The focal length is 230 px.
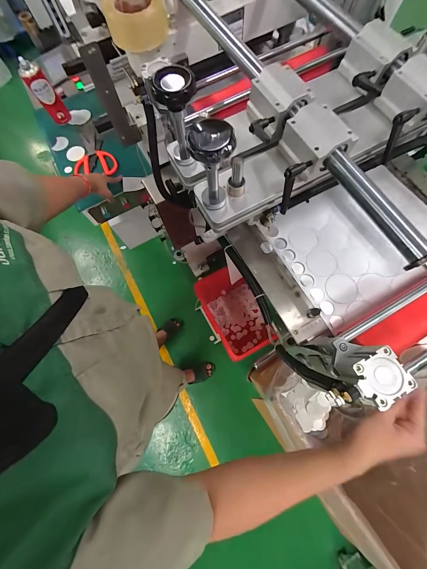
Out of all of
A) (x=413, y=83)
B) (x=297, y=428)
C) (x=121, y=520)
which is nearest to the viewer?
(x=121, y=520)

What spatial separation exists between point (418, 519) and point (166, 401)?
0.799 meters

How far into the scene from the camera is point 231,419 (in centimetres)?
127.3

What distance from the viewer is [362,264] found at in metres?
0.498

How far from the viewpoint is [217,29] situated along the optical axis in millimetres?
415

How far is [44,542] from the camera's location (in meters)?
0.155

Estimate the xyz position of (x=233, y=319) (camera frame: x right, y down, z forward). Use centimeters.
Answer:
(12.0, 21.2, 139.5)

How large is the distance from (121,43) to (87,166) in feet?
1.300

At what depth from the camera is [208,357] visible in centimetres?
139.5

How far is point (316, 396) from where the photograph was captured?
116.1 cm

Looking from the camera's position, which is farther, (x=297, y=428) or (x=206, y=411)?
(x=206, y=411)

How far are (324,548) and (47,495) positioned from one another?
1.730m

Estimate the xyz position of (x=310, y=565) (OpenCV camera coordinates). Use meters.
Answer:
(0.493, 1.421, 1.167)

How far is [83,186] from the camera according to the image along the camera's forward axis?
59.5cm

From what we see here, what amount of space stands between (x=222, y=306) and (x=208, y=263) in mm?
286

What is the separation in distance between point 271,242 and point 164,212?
347 millimetres

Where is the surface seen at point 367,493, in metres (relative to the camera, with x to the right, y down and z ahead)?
(0.540, 0.731, 0.807)

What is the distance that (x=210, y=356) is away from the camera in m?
1.387

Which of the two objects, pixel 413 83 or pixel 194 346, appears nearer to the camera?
pixel 413 83

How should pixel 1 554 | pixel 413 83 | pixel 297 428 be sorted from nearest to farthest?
pixel 1 554
pixel 413 83
pixel 297 428

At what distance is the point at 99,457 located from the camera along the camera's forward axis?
216 millimetres

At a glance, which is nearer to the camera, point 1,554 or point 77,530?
point 1,554

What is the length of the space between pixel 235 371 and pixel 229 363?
5.6 centimetres
